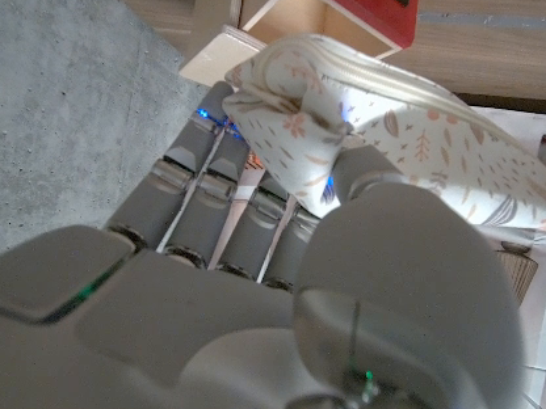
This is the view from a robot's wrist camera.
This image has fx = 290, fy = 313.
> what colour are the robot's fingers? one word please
grey
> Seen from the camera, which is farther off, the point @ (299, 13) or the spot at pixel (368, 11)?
point @ (299, 13)
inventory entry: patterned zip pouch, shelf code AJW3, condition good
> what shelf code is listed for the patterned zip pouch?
the shelf code listed for the pouch is AJW3.
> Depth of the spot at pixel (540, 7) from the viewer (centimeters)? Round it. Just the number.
28
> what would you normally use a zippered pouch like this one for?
holding pens or other small items
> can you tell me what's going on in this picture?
a grey robot hand is gripping a white zippered pouch with a leafy print, with a wooden box and a grey floor behind it.
